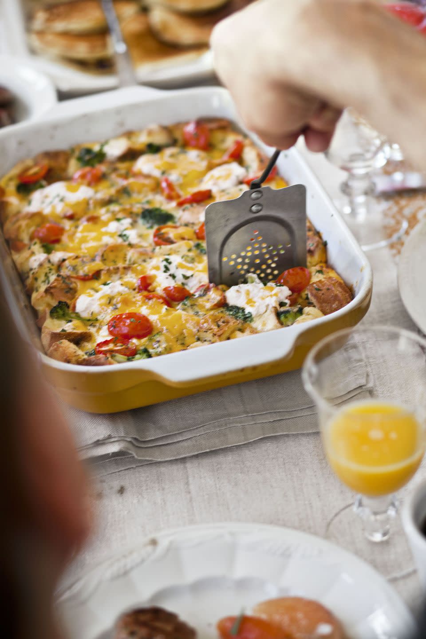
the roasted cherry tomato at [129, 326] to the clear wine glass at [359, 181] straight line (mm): 276
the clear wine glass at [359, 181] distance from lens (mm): 923
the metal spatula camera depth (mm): 782
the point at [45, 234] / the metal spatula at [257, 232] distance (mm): 205
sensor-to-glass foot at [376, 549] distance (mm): 640
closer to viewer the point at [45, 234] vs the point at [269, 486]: point at [269, 486]
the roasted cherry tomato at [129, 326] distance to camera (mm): 763
